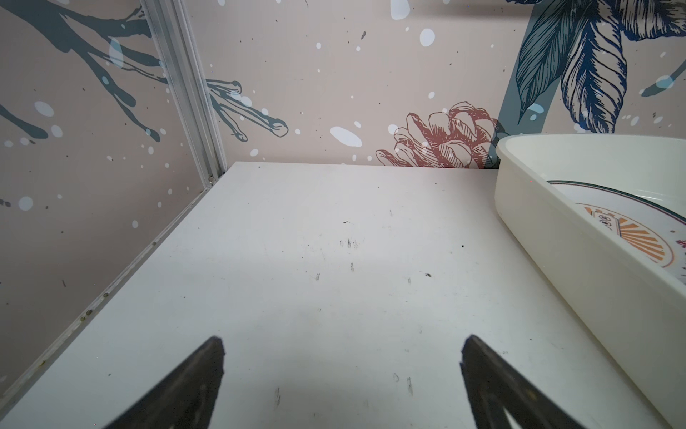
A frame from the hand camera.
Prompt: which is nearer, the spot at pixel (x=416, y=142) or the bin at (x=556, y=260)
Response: The bin at (x=556, y=260)

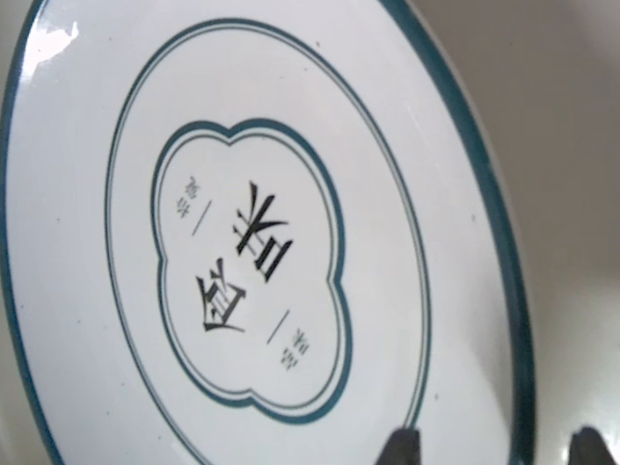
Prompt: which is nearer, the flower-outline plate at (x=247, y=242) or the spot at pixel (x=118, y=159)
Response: The flower-outline plate at (x=247, y=242)

